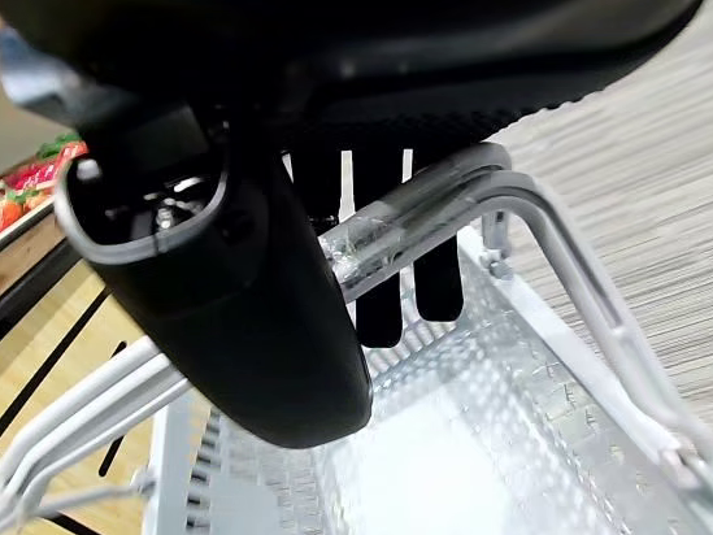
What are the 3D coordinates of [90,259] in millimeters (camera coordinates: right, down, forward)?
(-34, -1, 49)

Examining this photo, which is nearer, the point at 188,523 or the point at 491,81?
the point at 491,81

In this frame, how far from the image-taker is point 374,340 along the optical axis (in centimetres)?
13.3

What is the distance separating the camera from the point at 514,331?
8.87 inches

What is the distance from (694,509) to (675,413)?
0.036 meters

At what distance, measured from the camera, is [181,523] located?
21.4cm

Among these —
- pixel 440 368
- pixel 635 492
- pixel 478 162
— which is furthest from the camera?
pixel 440 368

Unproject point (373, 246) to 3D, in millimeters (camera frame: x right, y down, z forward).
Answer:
(4, -6, 101)

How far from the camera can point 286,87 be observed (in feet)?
0.173

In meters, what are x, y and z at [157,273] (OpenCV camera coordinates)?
(-0.026, 0.001, 0.050)

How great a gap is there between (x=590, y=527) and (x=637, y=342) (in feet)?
0.546

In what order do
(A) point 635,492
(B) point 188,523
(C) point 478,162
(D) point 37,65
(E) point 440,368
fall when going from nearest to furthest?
(D) point 37,65
(C) point 478,162
(A) point 635,492
(B) point 188,523
(E) point 440,368

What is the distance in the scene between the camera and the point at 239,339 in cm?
6.2

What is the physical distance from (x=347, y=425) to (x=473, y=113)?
0.228ft

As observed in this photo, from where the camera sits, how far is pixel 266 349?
0.065m

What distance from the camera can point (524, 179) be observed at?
10.3cm

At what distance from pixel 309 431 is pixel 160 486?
0.588 ft

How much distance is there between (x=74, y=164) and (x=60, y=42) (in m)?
0.017

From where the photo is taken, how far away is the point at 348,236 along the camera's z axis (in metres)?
0.101

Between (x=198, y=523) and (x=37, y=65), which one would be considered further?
(x=198, y=523)

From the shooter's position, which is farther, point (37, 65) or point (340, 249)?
point (340, 249)

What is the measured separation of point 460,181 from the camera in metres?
0.099

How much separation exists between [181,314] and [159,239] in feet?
0.039
